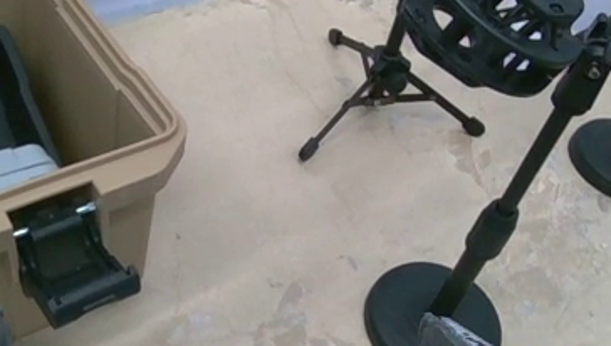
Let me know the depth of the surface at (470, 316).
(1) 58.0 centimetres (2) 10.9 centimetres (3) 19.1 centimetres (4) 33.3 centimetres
1
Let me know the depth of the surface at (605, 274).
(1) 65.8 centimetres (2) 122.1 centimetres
1
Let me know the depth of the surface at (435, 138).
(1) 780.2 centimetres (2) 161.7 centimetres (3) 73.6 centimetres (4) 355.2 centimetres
3
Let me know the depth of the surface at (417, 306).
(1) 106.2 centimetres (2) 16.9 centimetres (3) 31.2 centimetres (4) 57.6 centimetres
4
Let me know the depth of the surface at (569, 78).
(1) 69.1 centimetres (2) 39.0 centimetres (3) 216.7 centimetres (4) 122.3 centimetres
2
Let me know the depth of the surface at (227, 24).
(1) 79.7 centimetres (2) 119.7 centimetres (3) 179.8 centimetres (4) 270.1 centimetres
1
